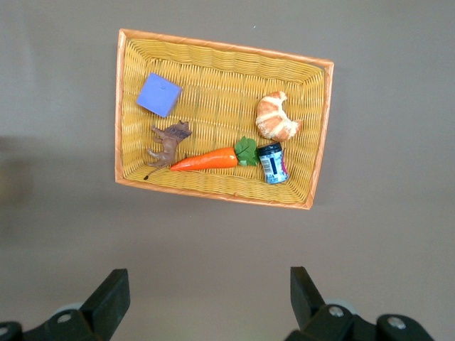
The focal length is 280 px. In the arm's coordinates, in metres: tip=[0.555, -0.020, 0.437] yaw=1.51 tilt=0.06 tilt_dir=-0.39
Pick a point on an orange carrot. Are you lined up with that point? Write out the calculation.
Orange carrot: at (223, 158)
Where the gripper would land: (225, 167)
Offset right in the image ~ -0.004 m
Offset up in the image ~ 0.020 m
Image right, in the arm's axes = (cos(yaw), sin(yaw)) = (cos(1.51), sin(1.51)) = (0.061, 0.998)
Image up, in the arm's axes = (-sin(yaw), cos(yaw)) = (-0.998, 0.061)
Move = offset right * image right + offset up * image up = -0.004 * (0.061, 0.998) + 0.020 * (-0.998, 0.061) = (-0.020, -0.003) m
New position = tip + move = (0.555, -0.020) + (-0.020, -0.003) = (0.535, -0.023) m
Length of the move = sqrt((-0.020)**2 + (-0.003)**2) = 0.02022 m
Lined up (within 0.02 m)? 0.02022 >= 0.02, so no
